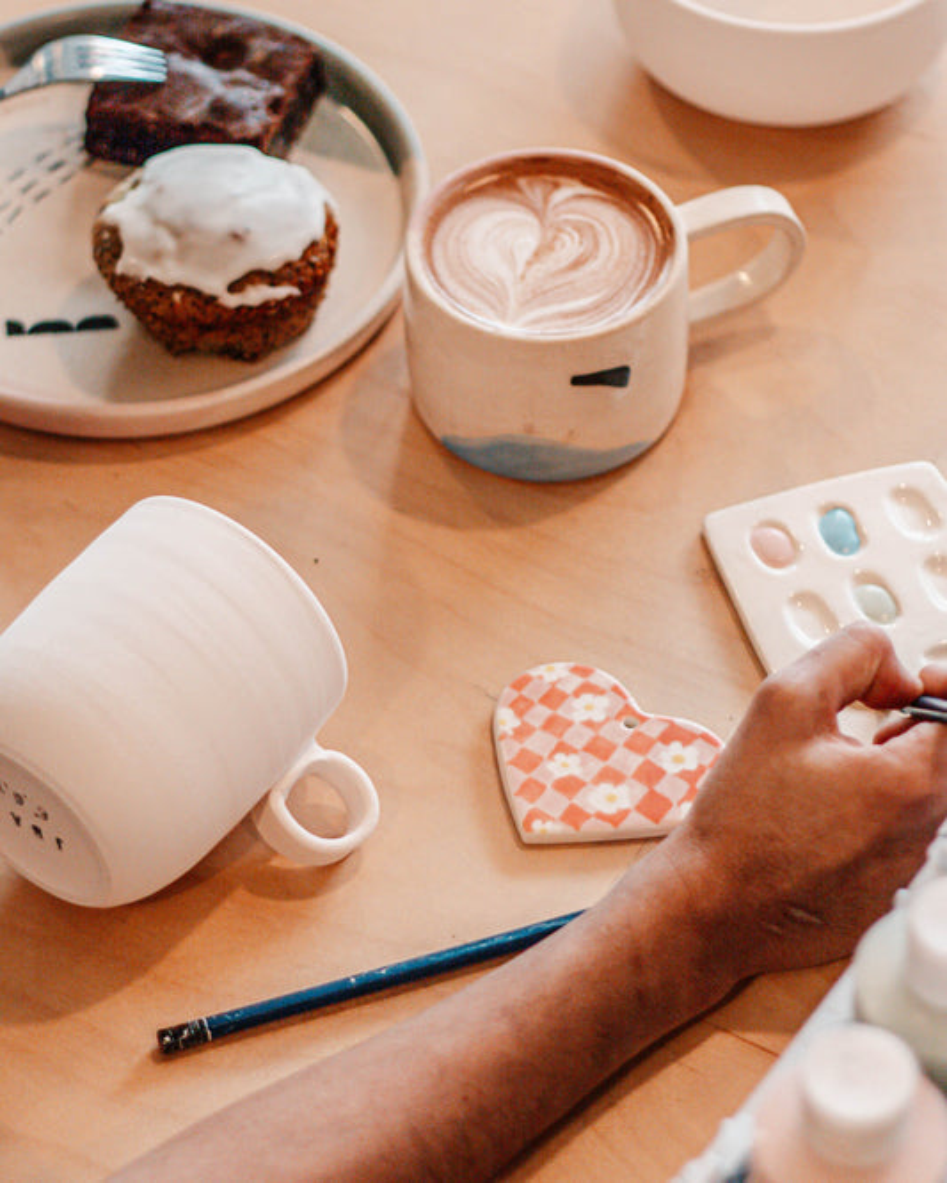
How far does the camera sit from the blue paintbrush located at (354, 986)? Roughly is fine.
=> roughly 56 cm
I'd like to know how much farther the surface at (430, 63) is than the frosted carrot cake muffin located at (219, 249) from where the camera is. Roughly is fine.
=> roughly 16 cm
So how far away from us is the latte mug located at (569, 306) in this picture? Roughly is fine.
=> roughly 65 cm
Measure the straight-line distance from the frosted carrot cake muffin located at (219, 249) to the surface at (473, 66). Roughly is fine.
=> roughly 21 cm
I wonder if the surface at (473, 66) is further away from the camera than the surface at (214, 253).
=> yes
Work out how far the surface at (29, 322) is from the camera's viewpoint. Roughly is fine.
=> roughly 71 cm
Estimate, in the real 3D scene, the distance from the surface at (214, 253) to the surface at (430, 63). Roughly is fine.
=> roughly 20 cm
